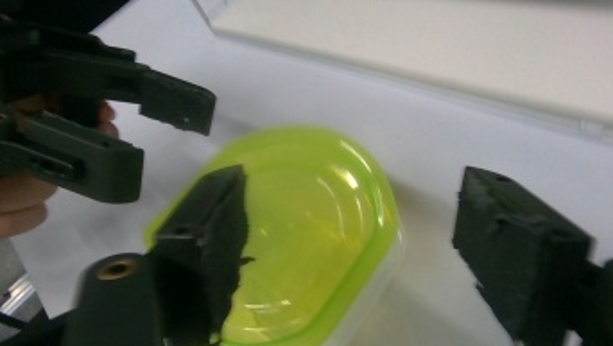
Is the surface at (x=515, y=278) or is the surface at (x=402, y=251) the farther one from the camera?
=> the surface at (x=402, y=251)
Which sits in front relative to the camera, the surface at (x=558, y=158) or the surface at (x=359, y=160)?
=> the surface at (x=359, y=160)
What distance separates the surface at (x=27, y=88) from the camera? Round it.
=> roughly 19 centimetres
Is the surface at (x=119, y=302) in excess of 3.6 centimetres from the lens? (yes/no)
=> yes
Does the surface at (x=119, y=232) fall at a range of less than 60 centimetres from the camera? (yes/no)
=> yes
